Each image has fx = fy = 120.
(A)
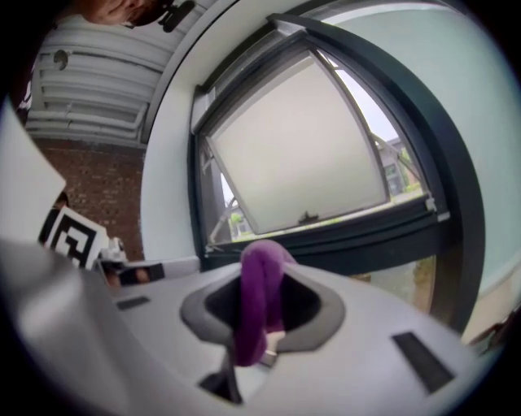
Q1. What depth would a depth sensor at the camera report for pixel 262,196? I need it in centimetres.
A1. 69.7cm.

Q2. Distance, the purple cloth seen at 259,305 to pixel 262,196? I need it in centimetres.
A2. 63.5cm.

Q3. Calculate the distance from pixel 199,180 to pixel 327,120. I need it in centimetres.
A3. 67.0cm.

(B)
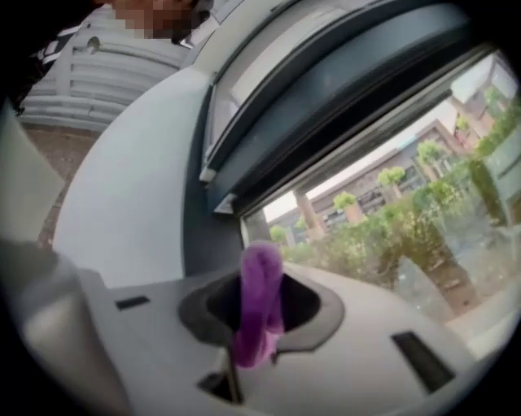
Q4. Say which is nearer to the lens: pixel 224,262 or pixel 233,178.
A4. Pixel 233,178.

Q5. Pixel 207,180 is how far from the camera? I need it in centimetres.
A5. 22.0cm.

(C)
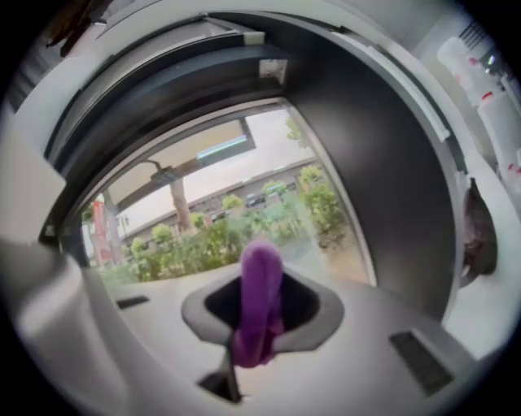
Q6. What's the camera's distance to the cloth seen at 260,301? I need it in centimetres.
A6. 7.7cm.

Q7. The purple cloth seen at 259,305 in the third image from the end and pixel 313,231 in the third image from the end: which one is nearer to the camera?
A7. The purple cloth seen at 259,305 in the third image from the end.

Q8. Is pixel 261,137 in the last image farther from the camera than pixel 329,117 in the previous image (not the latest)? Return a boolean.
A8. True

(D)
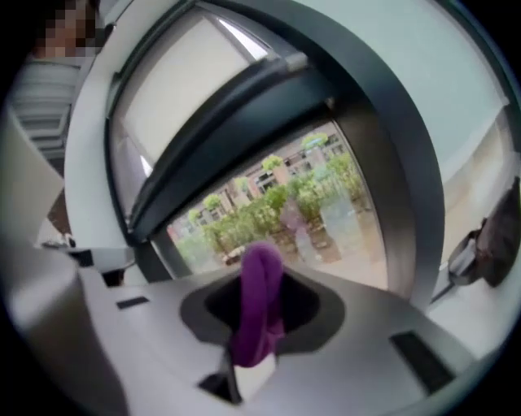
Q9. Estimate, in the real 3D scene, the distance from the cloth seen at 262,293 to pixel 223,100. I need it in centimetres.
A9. 27.4cm.

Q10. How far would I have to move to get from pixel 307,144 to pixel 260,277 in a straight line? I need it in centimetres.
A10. 26.4cm.

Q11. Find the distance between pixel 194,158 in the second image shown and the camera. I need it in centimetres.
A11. 25.0cm.

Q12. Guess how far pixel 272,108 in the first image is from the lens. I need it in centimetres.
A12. 49.2cm.

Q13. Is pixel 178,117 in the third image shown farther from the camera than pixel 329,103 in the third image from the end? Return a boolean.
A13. True

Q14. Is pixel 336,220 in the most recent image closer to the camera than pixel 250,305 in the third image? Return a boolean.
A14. False

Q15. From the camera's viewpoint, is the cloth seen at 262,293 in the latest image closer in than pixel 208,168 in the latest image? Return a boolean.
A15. True

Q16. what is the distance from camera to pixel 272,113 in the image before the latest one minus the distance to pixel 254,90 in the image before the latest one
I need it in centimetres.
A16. 3.3cm.

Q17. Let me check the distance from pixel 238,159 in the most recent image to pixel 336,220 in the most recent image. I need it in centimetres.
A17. 28.0cm.

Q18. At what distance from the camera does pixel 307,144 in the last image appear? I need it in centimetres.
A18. 24.3cm.

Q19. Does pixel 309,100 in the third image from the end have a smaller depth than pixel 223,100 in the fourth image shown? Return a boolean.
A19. True

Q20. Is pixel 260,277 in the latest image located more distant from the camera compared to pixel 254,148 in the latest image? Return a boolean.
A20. False

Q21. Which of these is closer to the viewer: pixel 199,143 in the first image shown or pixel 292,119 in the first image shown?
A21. Pixel 292,119 in the first image shown.

